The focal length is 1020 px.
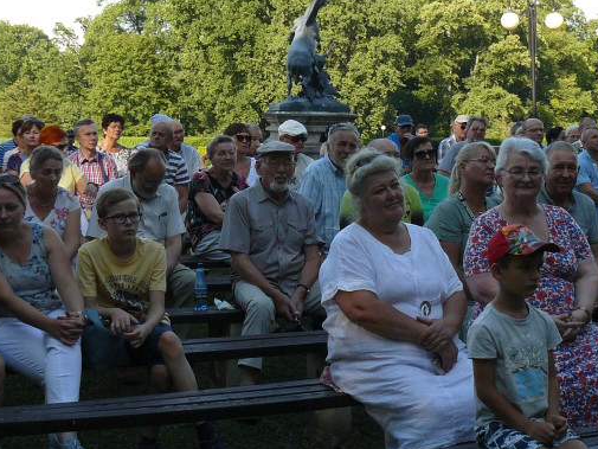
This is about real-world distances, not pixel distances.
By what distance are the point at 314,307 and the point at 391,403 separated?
2273 mm

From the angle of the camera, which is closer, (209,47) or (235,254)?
(235,254)

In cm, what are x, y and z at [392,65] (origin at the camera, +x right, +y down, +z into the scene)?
(430, -728, 4637)

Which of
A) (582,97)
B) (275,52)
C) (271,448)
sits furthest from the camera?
(582,97)

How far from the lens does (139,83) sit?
56.0m

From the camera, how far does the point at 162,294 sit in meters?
5.22

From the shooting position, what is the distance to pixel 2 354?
479 cm

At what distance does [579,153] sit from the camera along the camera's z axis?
1035 cm

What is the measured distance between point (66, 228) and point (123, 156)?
4774mm

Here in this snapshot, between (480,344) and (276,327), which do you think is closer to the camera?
(480,344)

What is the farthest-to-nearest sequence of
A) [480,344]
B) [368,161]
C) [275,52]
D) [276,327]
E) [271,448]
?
[275,52]
[276,327]
[271,448]
[368,161]
[480,344]

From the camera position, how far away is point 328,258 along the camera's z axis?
14.4 feet

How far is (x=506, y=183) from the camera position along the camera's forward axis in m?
4.59

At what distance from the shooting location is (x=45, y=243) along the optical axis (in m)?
5.03

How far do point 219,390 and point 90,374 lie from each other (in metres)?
2.69

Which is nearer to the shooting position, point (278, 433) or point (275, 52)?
point (278, 433)

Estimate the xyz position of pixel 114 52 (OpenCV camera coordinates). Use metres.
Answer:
(-10.26, -9.53, 56.12)

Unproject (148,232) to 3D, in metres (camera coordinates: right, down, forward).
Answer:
(-0.97, 0.05, 6.60)

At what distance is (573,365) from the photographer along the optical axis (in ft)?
14.3

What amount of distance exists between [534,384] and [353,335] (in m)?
0.91

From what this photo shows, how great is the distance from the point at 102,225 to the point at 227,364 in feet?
4.18

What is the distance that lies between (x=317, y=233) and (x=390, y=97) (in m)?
43.6

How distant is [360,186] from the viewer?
437 centimetres
